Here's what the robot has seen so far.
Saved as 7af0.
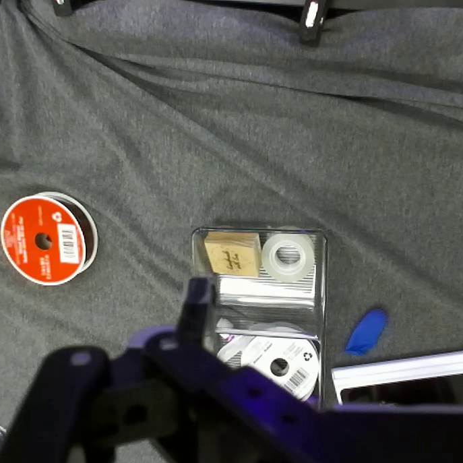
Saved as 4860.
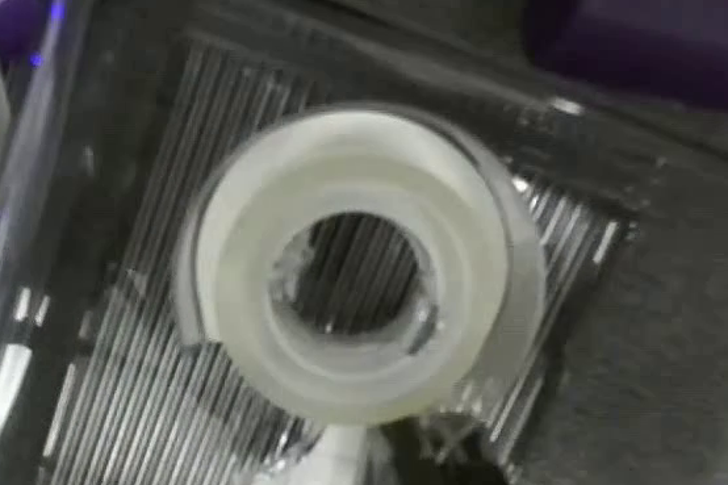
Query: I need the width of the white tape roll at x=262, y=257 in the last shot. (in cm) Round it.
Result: 6
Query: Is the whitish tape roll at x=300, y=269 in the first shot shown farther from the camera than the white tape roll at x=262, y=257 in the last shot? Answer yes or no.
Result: yes
